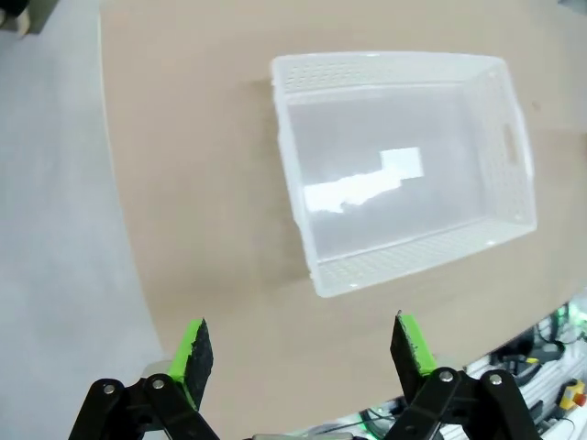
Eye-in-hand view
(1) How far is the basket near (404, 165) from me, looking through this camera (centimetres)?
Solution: about 36.6 cm
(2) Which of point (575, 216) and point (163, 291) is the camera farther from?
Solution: point (575, 216)
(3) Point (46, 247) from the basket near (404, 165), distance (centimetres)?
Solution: about 80.9 cm
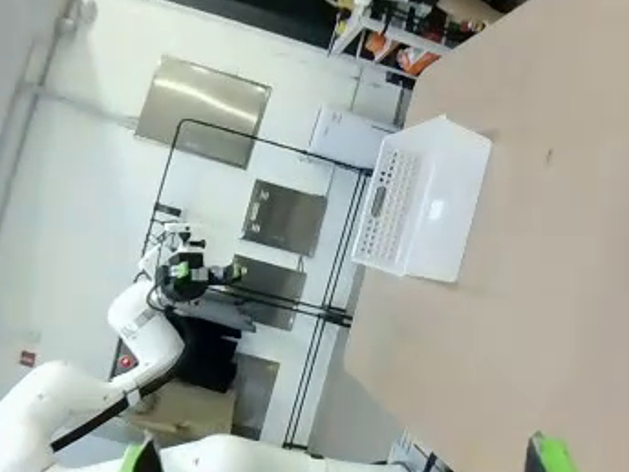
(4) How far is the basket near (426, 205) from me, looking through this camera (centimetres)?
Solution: about 80.3 cm
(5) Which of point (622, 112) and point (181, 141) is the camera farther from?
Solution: point (181, 141)
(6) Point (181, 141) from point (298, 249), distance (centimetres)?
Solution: about 102.2 cm
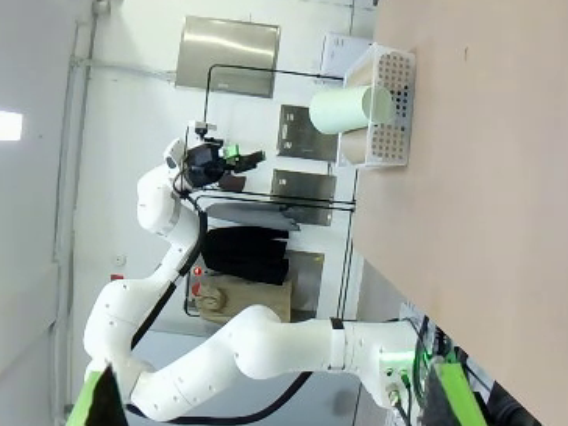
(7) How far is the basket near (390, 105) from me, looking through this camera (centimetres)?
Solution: about 86.3 cm
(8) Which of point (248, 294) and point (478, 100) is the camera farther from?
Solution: point (248, 294)
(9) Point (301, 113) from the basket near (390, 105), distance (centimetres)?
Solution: about 346.3 cm
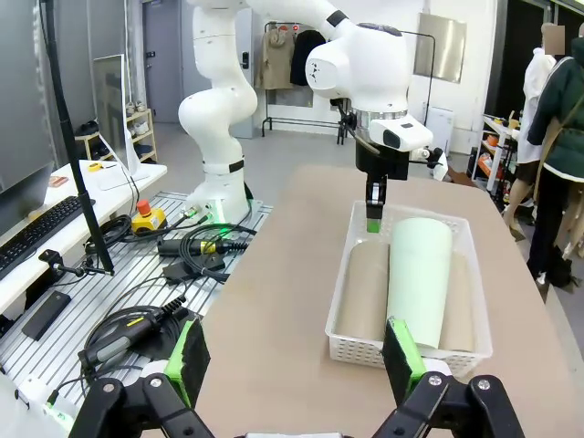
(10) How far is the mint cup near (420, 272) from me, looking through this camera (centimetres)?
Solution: about 37.1 cm
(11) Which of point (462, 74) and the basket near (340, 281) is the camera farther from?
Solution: point (462, 74)
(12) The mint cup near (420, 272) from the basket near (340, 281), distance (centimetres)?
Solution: about 11.9 cm
